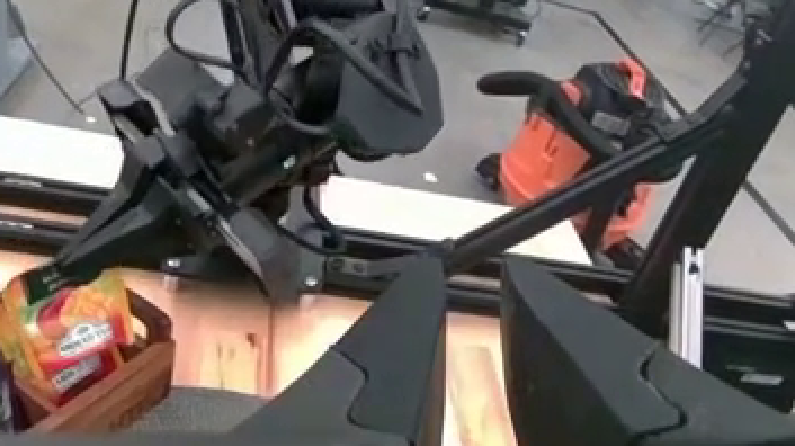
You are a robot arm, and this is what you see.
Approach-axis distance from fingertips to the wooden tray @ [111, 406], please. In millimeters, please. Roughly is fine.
254

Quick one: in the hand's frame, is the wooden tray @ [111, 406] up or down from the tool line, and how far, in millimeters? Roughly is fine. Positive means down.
220

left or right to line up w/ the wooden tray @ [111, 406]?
left

